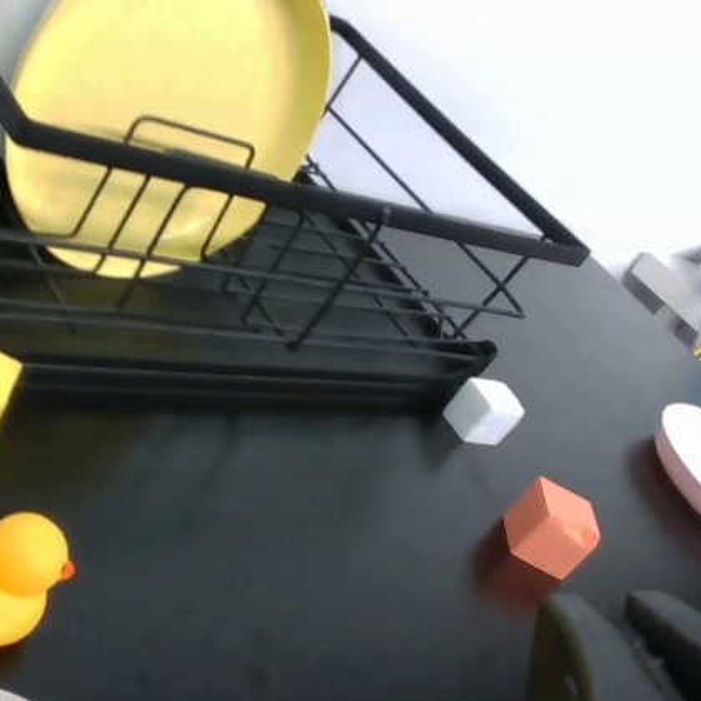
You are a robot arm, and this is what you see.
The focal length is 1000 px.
Is the orange block at (551, 526) wider than 100 mm across? Yes or no? Answer: no
The orange block at (551, 526) is the target. Which way does the pale yellow plate at (232, 67) have to move in the image to reach it, right or left? Answer: right
To land on the pale yellow plate at (232, 67), should the orange block at (551, 526) move up or down on screen? Answer: up
